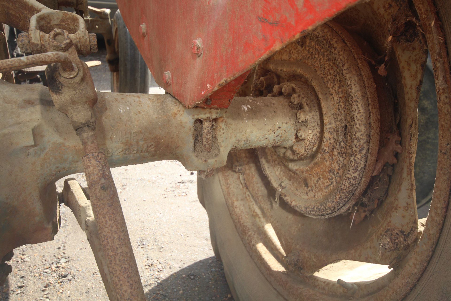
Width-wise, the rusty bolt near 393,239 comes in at 2.0 inches.
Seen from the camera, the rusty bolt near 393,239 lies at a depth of 33.3 inches.
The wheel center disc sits 37.6 inches from the camera.
